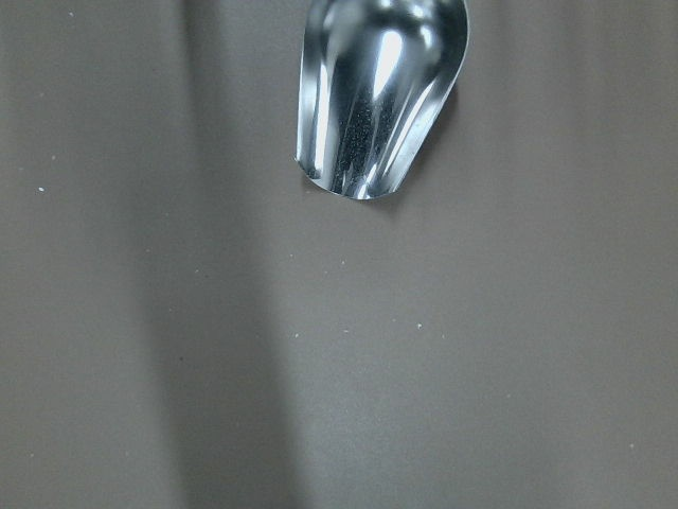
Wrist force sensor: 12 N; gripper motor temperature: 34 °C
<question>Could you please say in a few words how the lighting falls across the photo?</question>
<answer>Dim, with soft, broad shadows.</answer>
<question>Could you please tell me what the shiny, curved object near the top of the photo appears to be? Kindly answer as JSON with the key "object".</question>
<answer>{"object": "metal scoop"}</answer>
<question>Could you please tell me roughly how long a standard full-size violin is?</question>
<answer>A full-size violin is about 60 centimetres long.</answer>
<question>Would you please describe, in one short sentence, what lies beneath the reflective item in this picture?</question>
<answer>A plain, greyish-brown surface with small specks lies beneath it.</answer>
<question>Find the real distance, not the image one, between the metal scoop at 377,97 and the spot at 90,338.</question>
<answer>10.1 in</answer>
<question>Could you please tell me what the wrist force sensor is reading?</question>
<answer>12 N</answer>
